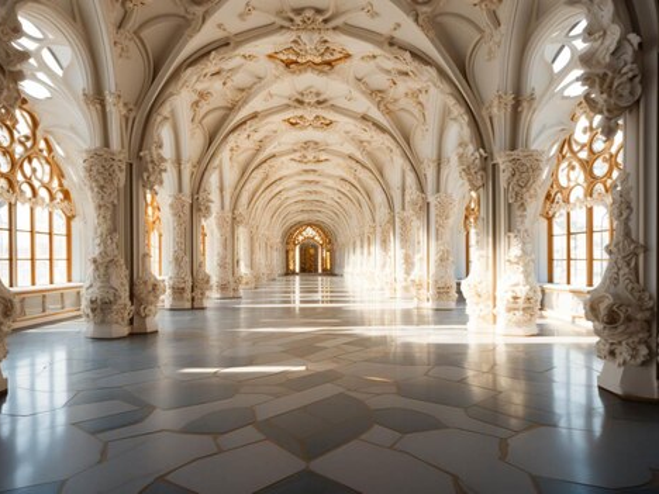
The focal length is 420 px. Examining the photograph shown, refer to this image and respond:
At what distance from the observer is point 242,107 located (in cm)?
1339

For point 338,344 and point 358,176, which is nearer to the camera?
point 338,344

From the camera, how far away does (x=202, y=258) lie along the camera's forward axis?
48.1ft

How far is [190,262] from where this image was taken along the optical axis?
13433mm

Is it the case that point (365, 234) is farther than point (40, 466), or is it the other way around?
point (365, 234)

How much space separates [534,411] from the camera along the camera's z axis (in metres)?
3.87

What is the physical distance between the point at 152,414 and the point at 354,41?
941 centimetres

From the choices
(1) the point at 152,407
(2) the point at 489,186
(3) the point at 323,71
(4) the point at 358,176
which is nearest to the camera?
(1) the point at 152,407

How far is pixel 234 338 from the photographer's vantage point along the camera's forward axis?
7602mm

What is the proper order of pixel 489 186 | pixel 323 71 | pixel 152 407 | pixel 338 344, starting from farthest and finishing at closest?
1. pixel 323 71
2. pixel 489 186
3. pixel 338 344
4. pixel 152 407

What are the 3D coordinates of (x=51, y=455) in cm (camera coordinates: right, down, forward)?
(-196, 147, 288)

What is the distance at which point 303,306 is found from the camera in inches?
539

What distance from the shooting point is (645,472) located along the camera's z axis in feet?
9.04

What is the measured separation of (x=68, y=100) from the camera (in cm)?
798

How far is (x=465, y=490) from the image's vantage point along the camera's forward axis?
251 centimetres

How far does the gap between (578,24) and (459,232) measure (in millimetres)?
11301

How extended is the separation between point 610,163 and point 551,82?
3.36m

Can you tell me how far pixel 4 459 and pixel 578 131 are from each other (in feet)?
42.8

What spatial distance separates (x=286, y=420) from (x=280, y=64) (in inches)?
419

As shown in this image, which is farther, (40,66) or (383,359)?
(40,66)

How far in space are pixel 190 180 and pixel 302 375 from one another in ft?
33.4

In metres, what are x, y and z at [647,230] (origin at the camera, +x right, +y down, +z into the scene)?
(3.20, -0.17, 4.37)

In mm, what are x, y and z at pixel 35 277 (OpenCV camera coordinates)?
(-7812, 822, 10832)
